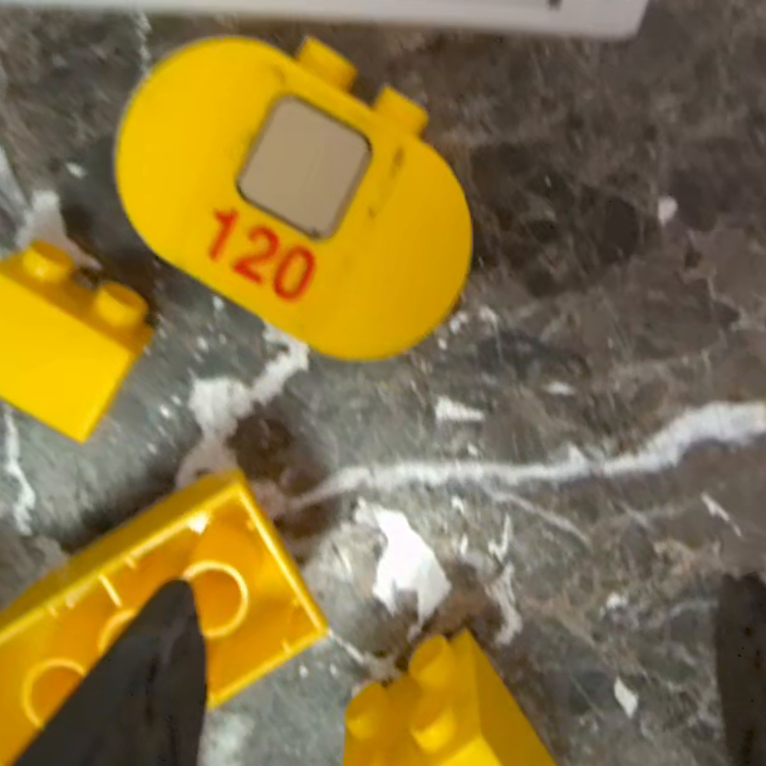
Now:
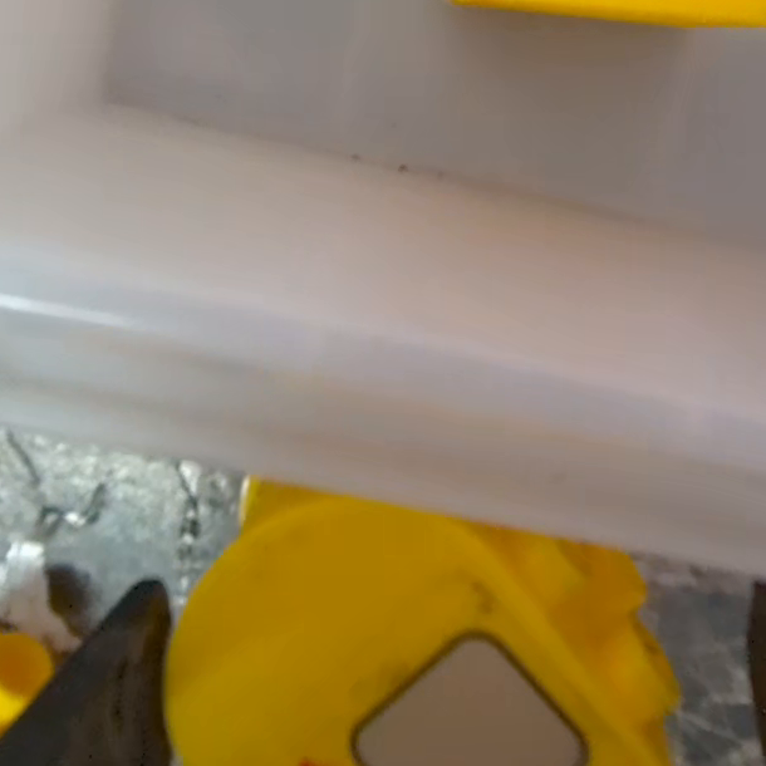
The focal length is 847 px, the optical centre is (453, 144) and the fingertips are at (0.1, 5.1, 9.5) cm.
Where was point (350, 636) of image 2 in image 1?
[216, 125]
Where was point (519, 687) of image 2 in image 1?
[319, 119]
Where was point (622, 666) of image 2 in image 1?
[386, 102]
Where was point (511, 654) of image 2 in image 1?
[309, 102]
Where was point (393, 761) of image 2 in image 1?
[265, 191]
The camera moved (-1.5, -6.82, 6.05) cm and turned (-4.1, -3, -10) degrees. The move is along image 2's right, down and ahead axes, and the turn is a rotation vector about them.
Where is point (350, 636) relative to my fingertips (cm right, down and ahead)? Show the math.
Same point in image 1: (216, 125)
Lens distortion: small
With the camera's turn undone = (216, 125) rotated by (4.1, 3, 10) degrees = (274, 28)
Parallax in y = 28 - 636 = -608 px
Pixels from centre = 28 - 144 = -116 px
Depth = (focal length * move down - pixels from centre * move ahead) / parallax = (847 * (-6.82) - (-116) * 6.05) / (-608) = (-5776.54 - (-701.8)) / (-608) = -5074.74 / (-608) = 8.3 cm
Right of the camera ~ -1.0 cm
Down from the camera ~ 4.5 cm
Offset = (right, down, depth) - fingertips = (-1.0, 4.5, 8.3) - (0.1, 5.1, 9.5) = (-1.1, -0.6, -1.2) cm
Is that point where the fingertips would close? yes
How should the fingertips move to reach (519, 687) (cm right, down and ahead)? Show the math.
Same point in image 1: (319, 119)
Lens distortion: small
With the camera's turn undone = (319, 119) rotated by (4.1, 3, 10) degrees = (375, 40)
Parallax in y = 40 - 687 = -647 px
Pixels from centre = 40 - 144 = -104 px
Depth = (focal length * move down - pixels from centre * move ahead) / parallax = (847 * (-6.82) - (-104) * 6.05) / (-647) = (-5776.54 - (-629.2)) / (-647) = -5147.34 / (-647) = 8.0 cm
Right of the camera ~ 0.6 cm
Down from the camera ~ 4.8 cm
Offset = (right, down, depth) - fingertips = (0.6, 4.8, 8.0) - (0.1, 5.1, 9.5) = (0.5, -0.3, -1.5) cm
Is that point where the fingertips would close? yes
